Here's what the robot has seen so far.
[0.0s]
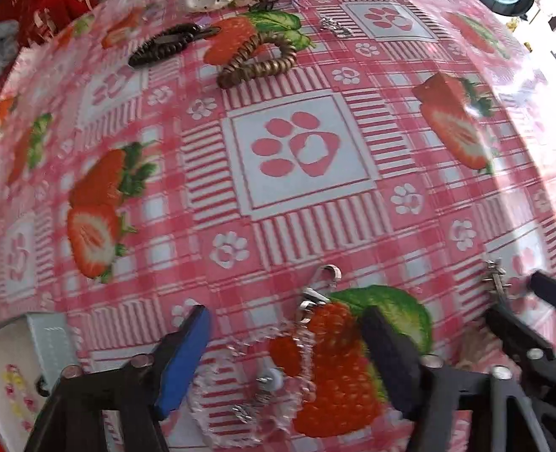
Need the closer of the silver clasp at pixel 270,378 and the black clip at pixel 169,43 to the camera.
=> The silver clasp.
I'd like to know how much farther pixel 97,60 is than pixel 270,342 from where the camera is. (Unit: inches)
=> Approx. 2.7 inches.
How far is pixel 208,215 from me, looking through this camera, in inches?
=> Approx. 5.3 inches.
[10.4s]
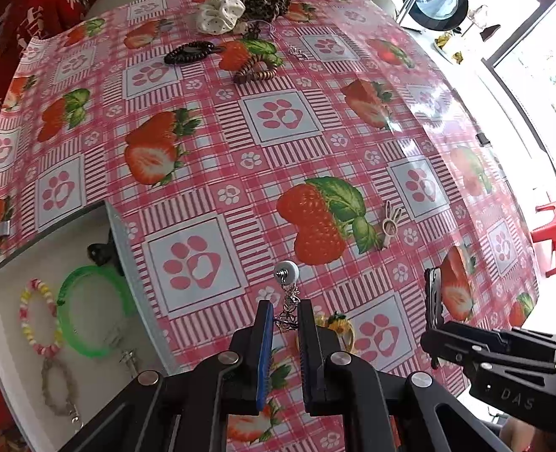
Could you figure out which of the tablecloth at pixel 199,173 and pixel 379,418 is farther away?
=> The tablecloth at pixel 199,173.
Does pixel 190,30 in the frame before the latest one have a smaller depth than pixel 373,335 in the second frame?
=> Yes.
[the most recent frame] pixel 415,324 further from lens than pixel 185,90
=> No.
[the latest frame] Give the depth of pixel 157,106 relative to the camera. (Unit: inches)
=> Approx. 9.5 inches.
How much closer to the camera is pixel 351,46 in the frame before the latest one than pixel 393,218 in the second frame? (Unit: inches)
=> 3.3 inches.
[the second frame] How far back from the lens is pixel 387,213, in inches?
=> Approx. 9.6 inches.
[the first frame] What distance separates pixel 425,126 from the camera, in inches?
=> Approx. 5.4 inches.
